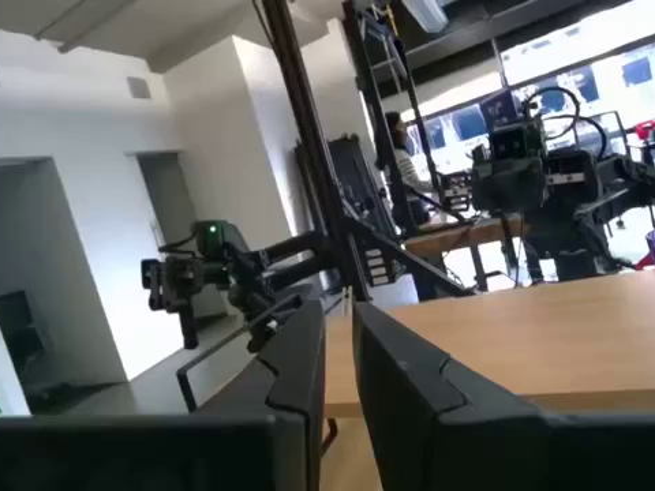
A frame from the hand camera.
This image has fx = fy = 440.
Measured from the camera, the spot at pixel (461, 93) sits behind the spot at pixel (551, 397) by 311 centimeters.
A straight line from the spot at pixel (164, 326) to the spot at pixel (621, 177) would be 261 centimeters long.
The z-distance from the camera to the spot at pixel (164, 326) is 278 centimeters.
